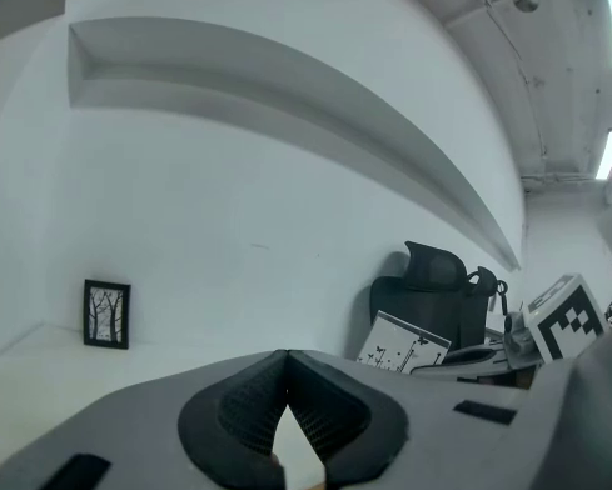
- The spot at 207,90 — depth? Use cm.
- about 37.3 cm
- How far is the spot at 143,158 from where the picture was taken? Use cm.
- about 32.2 cm
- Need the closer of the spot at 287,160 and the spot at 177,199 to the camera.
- the spot at 177,199
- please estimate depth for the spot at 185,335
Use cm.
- about 37.8 cm
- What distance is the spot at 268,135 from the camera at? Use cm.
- about 45.9 cm
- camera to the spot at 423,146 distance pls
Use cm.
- about 59.3 cm
